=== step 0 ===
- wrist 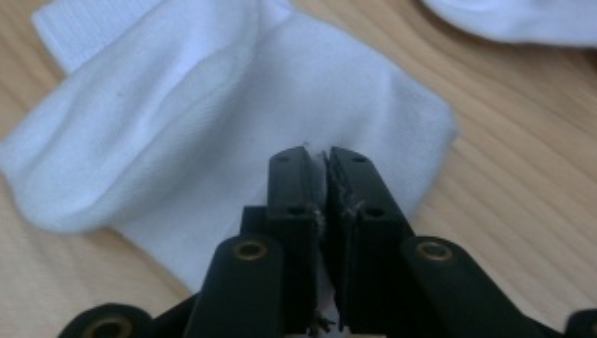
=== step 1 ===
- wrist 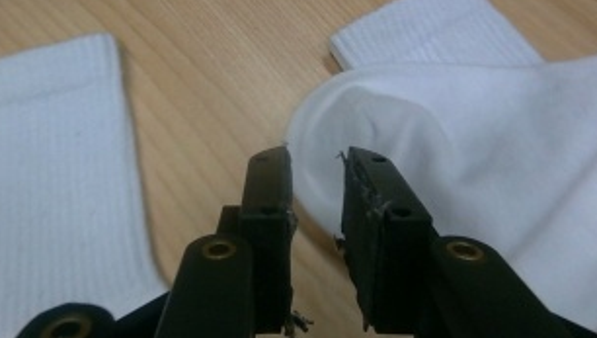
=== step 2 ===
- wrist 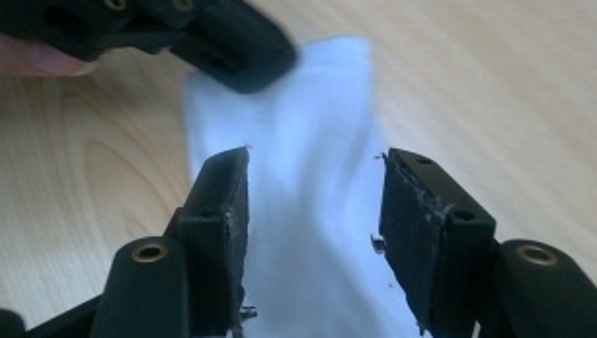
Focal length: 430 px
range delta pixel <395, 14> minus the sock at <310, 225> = 48 millimetres
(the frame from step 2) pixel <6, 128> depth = 163 millimetres
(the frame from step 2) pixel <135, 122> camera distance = 164 millimetres
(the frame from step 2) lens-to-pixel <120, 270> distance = 63 millimetres
